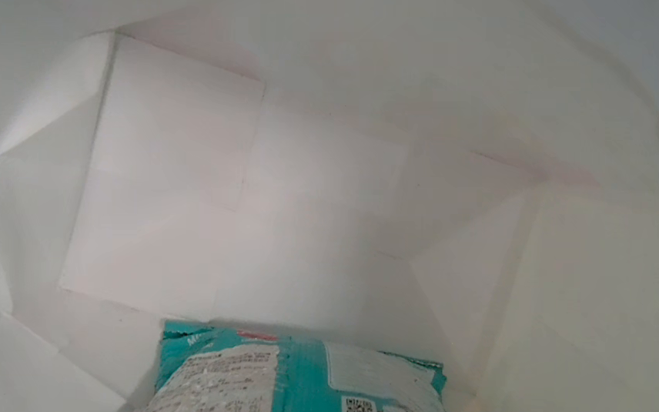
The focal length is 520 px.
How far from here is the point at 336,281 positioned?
0.266 meters

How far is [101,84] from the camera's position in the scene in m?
0.238

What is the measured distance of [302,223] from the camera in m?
0.260

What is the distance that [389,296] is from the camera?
26.2 cm

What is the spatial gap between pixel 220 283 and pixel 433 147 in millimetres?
122

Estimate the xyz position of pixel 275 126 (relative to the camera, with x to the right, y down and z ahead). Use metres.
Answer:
(-0.024, -0.031, 0.244)

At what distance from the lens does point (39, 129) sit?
221 millimetres

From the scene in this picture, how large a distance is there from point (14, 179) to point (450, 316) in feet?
0.655

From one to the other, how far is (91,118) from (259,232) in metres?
0.087

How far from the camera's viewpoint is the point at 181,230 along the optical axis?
25.7 centimetres

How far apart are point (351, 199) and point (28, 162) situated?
0.137m

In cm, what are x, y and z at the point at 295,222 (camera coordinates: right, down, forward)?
(-1.6, 1.0, 25.9)

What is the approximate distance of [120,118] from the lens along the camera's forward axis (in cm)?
24.5

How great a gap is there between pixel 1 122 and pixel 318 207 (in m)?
0.128

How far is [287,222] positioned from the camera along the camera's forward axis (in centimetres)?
25.9

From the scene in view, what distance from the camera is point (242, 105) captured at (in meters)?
0.242

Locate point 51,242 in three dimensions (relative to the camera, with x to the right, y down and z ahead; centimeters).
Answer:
(-12.6, 1.7, 24.7)
